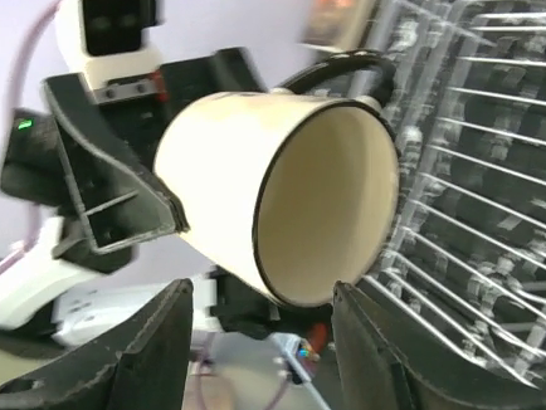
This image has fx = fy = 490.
Query: i need the depth for the spot at pixel [386, 177]
[centimeters] Answer in JSON.
Result: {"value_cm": 22.7}
Query: How far does the camera sit from the spot at pixel [105, 87], in centimeters? Answer in JSON.
Result: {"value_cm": 30.1}
Query: Find the distance between the spot at pixel [282, 59] and the camera. [centimeters] Answer in JSON.
Result: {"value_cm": 85.9}
Query: camera to the spot at pixel [238, 81] distance pls
[centimeters] Answer in JSON.
Result: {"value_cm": 31.5}
Query: How far are the spot at pixel [105, 87] and the spot at pixel [316, 249] from each other, in centimeters? Answer in JSON.
Result: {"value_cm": 16.9}
Query: Range to the spot at pixel [316, 249], in centimeters? Answer in JSON.
Result: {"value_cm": 23.1}
Query: What's the range from the camera to the spot at pixel [354, 214], in centimeters? Answer in JSON.
Result: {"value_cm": 23.5}
Query: So how far away from us is the spot at pixel [409, 242] in this picture, in centimeters? Answer in JSON.
Result: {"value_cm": 54.0}
